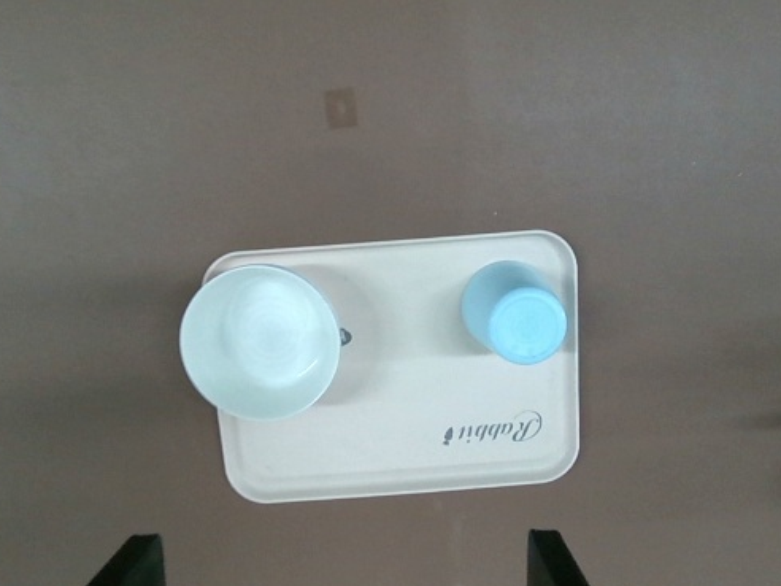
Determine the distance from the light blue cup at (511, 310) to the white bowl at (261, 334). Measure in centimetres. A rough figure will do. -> approximately 20 cm
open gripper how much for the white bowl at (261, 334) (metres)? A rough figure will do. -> approximately 0.12 m
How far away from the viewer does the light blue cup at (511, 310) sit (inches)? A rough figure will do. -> approximately 17 in
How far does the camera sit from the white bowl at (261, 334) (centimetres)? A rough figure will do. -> approximately 50 cm
